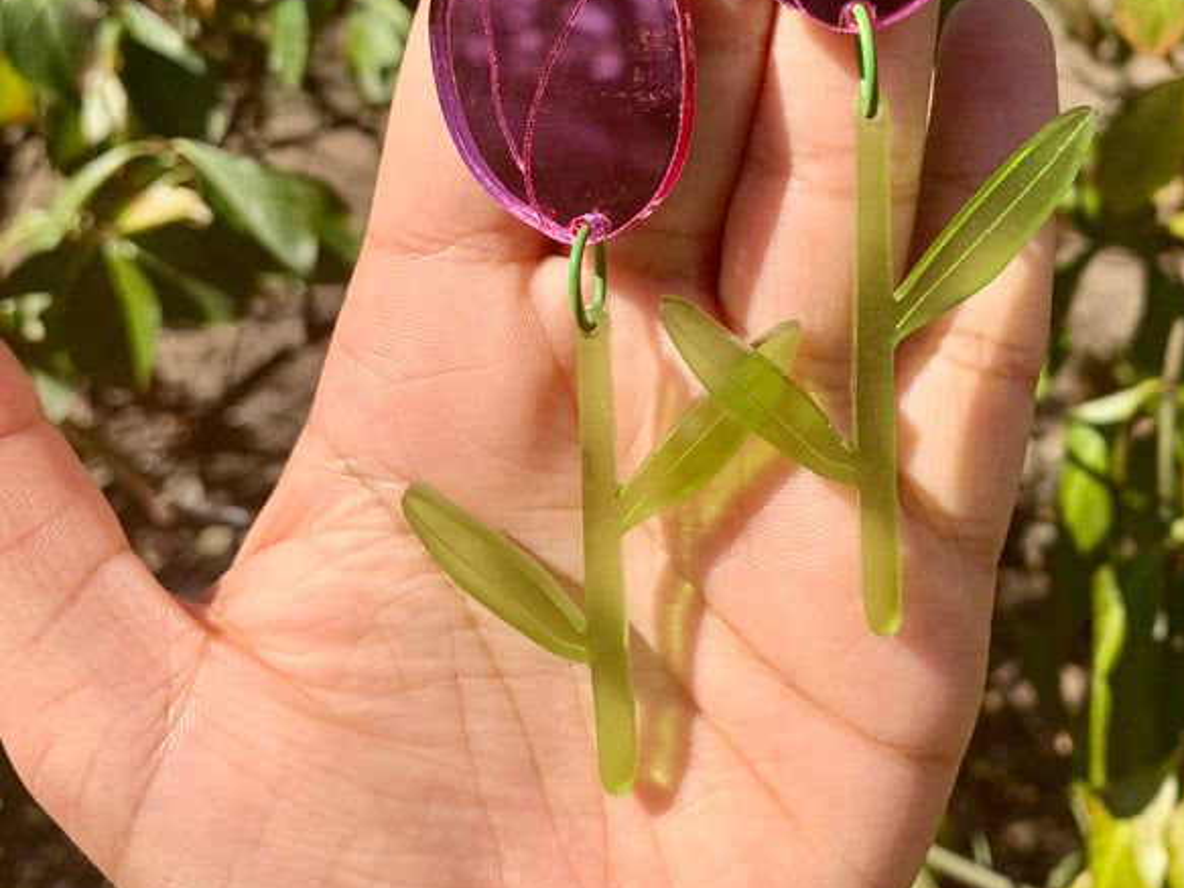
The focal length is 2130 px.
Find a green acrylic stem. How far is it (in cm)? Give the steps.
Location: (874, 376)
Edge pixels: (862, 100), (882, 632)
Size in pixels = sqrt((882 - 862)**2 + (632 - 100)**2) = 532 px
True size ~ 5.5 cm
Depth = focal length * true size / size in pixels = 2130 * 5.5 / 532 = 22.0 cm
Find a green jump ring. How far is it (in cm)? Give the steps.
Location: (866, 57)
Edge pixels: (860, 1), (872, 118)
Size in pixels = sqrt((872 - 860)**2 + (118 - 1)**2) = 118 px
True size ~ 1.2 cm
Depth = focal length * true size / size in pixels = 2130 * 1.2 / 118 = 21.7 cm
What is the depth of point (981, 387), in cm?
23.1
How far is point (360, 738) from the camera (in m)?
0.226
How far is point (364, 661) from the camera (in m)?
0.228
